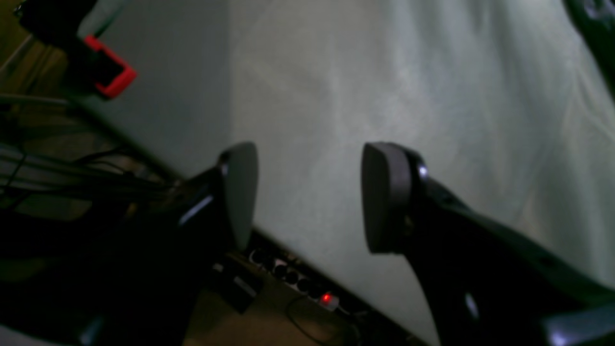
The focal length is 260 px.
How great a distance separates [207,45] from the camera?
0.212 meters

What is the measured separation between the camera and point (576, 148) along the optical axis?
0.186 m

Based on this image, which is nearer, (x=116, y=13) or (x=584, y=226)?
(x=584, y=226)

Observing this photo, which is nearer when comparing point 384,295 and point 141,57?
point 384,295

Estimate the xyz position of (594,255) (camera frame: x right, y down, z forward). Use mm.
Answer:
(191, 54, 172)

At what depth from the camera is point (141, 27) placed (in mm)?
218

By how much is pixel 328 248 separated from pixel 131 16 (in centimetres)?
25.3

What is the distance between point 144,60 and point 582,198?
1.129ft

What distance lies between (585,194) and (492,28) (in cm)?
14.3

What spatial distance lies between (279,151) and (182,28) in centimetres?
13.7

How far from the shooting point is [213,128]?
0.642 ft

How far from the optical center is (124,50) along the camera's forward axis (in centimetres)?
21.3

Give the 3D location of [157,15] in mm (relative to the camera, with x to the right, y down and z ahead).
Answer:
(-132, -137, 220)

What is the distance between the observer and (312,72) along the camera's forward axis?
204 mm

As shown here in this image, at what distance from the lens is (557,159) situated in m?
0.185

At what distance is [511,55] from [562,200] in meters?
0.115

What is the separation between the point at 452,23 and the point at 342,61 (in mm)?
96

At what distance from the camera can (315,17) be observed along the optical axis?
215 millimetres

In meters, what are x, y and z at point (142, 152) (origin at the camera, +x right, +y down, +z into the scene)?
(-0.128, -0.018, 0.195)

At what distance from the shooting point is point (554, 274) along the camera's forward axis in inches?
1.94
